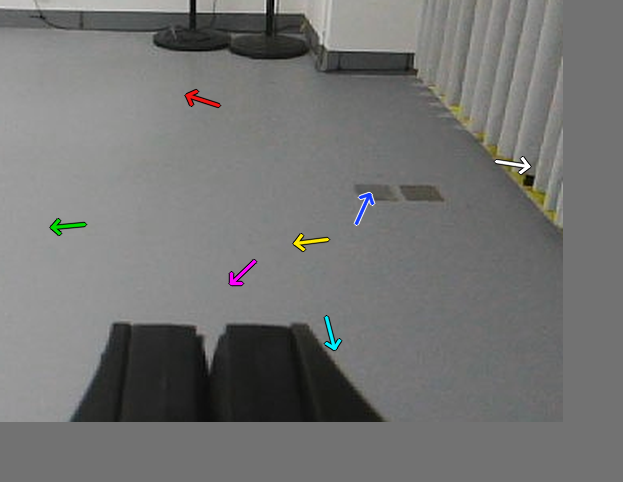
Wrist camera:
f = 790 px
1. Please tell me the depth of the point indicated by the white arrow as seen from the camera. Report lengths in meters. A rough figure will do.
Around 2.5 m.
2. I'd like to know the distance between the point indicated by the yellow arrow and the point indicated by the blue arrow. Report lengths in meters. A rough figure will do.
Around 0.4 m.
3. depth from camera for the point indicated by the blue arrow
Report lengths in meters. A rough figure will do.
Around 2.4 m.
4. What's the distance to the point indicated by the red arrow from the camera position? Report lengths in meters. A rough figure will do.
Around 3.2 m.
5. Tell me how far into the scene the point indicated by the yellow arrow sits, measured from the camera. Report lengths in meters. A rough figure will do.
Around 2.1 m.
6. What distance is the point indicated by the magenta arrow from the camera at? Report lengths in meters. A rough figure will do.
Around 1.9 m.
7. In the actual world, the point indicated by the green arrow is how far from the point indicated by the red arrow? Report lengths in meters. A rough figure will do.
Around 1.2 m.
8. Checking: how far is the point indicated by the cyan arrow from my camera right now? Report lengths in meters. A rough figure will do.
Around 1.7 m.
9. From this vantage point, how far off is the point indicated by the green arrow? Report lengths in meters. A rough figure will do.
Around 2.1 m.
